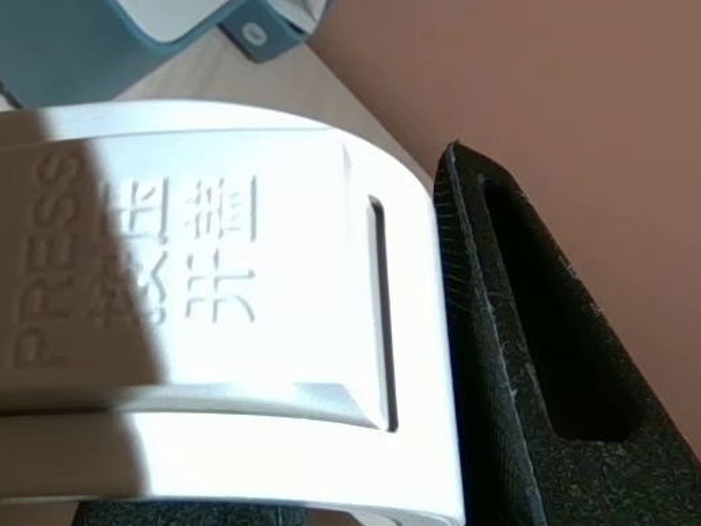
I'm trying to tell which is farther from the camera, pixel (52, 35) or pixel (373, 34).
pixel (373, 34)
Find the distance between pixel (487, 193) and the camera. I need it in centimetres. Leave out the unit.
10.2
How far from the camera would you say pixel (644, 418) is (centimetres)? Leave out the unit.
8.3
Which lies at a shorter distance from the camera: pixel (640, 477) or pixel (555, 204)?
pixel (640, 477)
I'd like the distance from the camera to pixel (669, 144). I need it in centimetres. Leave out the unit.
48.9
